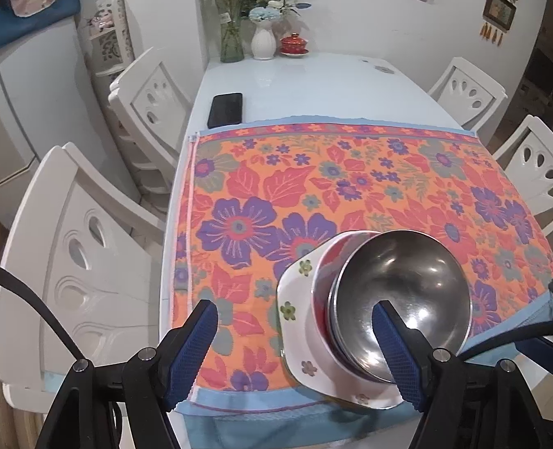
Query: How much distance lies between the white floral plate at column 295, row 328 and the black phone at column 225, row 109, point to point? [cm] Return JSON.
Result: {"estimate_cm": 51.2}
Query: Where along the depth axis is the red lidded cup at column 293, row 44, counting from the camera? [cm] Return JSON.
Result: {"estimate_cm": 78.3}
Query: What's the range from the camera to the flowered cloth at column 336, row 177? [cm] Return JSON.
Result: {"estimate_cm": 40.7}
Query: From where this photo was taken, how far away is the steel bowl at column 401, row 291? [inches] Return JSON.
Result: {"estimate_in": 7.3}
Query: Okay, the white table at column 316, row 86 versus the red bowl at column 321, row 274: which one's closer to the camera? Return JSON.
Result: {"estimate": "red bowl"}
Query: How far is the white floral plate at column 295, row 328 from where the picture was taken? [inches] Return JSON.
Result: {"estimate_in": 9.0}
